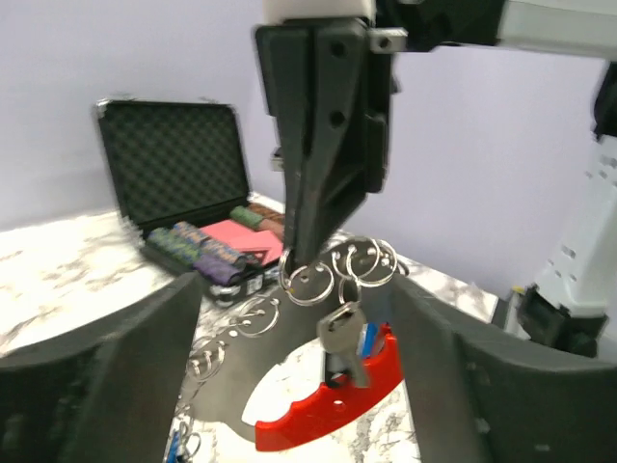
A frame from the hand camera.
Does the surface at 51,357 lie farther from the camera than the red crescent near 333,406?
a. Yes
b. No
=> b. No
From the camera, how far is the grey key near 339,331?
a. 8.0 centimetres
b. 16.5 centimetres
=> b. 16.5 centimetres
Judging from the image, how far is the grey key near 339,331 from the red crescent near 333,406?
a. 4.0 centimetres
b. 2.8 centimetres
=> a. 4.0 centimetres
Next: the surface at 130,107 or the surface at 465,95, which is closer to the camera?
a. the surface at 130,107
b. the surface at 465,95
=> a. the surface at 130,107
